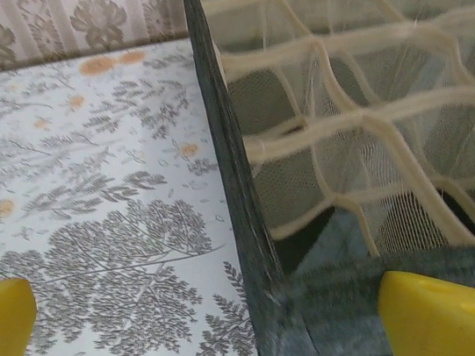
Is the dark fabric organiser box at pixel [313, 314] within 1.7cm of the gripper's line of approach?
No.
